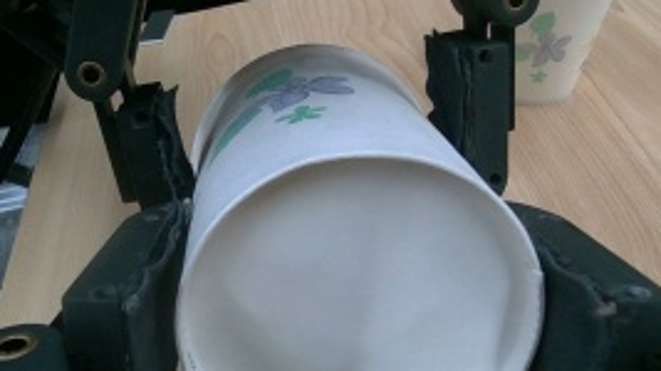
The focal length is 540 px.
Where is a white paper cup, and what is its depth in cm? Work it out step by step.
Location: (360, 300)
Edge pixels: (186, 245), (541, 279)
Apparent size = √((541 - 186)² + (279 - 245)²) = 357 px
Physical size ≈ 4.9 cm
Distance from the camera = focal length · physical size / apparent size = 540 · 4.9 / 357 = 7.4 cm
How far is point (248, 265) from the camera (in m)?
0.07
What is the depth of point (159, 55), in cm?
41.0
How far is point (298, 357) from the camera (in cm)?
7.7
